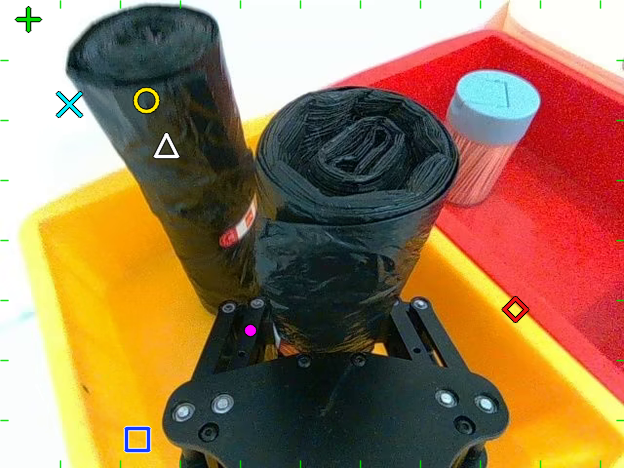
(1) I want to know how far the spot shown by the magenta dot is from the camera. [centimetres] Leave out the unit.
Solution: 14.2
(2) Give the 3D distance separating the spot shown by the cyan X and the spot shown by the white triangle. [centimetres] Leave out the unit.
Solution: 10.8
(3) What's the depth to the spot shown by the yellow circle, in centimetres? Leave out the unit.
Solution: 11.1
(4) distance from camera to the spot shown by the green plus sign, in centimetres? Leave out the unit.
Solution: 16.4
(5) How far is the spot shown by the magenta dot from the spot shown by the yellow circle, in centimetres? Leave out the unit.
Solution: 8.4
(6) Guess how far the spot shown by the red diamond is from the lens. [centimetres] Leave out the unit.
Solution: 17.0
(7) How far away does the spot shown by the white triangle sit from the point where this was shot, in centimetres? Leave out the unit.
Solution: 12.5
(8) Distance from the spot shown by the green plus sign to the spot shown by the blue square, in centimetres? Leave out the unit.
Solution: 19.2
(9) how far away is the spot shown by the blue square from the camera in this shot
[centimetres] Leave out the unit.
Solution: 17.7
